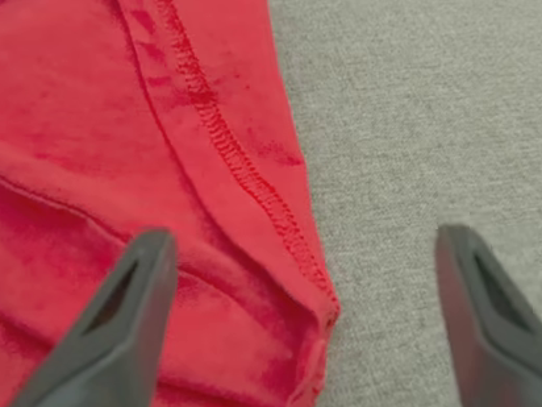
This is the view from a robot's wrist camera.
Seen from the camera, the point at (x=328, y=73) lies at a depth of 23 centimeters.
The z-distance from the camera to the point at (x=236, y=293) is 15 centimeters.
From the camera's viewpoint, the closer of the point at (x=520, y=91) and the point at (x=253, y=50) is the point at (x=253, y=50).
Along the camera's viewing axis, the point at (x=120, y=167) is 17 centimeters out.
